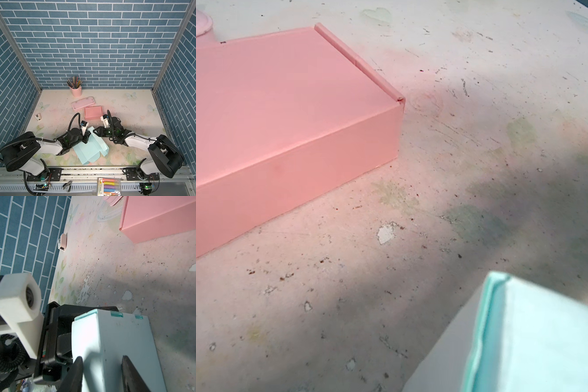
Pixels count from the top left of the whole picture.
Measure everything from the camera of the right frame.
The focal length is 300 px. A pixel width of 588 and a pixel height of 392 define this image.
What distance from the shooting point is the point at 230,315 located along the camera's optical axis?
145 mm

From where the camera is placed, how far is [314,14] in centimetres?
35.6

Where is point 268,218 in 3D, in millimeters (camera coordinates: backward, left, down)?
(-178, 72, 14)

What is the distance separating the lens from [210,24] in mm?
255

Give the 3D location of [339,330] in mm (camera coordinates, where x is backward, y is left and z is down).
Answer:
(-146, 26, 64)

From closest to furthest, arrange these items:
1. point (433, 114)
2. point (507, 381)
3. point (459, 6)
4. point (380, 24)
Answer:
1. point (507, 381)
2. point (433, 114)
3. point (380, 24)
4. point (459, 6)

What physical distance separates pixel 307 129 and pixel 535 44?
36.2 cm

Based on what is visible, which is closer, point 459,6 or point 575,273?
point 575,273

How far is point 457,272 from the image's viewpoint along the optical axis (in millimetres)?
176

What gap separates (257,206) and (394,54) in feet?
0.742

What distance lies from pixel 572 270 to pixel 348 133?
167mm

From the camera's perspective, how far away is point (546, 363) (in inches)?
2.24

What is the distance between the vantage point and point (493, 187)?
0.226m

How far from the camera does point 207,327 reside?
141 millimetres

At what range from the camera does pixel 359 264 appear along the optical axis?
0.171m

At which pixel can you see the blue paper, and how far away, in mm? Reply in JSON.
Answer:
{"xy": [570, 382], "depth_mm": 54}

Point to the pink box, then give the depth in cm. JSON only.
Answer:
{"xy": [244, 129], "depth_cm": 16.5}

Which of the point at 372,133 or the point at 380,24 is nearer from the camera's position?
the point at 372,133

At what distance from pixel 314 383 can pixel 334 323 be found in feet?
0.089
